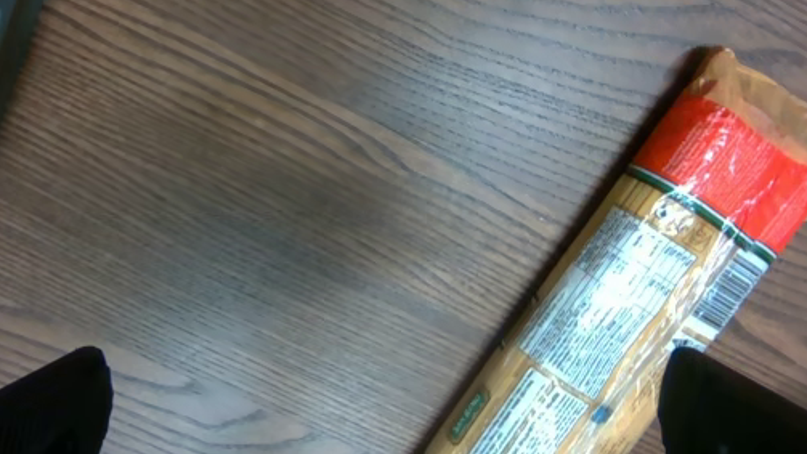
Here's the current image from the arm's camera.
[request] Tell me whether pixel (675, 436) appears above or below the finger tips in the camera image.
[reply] Pixel (675, 436) appears below the finger tips in the camera image.
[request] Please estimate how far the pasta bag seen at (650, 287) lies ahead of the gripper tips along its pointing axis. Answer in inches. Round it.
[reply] About 5 inches.
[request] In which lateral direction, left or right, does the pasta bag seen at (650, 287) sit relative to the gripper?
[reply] Looks like right.
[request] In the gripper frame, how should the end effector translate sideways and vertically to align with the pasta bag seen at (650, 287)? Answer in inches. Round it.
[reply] It's 5 inches right and 3 inches down in the gripper's frame.
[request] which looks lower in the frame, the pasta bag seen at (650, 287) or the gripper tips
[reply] In the frame, the gripper tips appear lower than the pasta bag seen at (650, 287).
